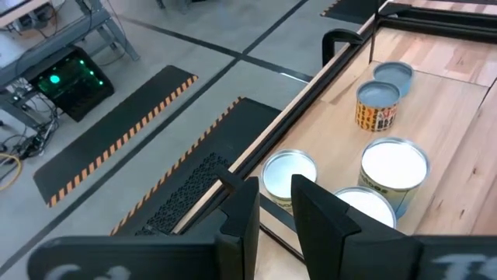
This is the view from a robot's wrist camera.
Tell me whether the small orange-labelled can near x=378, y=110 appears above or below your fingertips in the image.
above

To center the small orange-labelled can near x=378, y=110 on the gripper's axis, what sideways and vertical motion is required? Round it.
right: 19 centimetres, down: 3 centimetres

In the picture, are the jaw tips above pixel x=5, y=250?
yes

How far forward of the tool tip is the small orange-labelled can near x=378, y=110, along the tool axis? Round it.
approximately 29 centimetres

